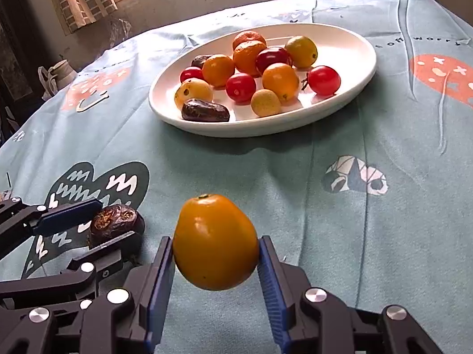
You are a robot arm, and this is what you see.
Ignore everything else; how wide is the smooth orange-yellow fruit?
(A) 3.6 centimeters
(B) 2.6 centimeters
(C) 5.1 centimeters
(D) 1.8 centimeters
A
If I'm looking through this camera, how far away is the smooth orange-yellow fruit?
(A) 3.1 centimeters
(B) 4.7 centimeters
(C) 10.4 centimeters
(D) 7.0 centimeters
C
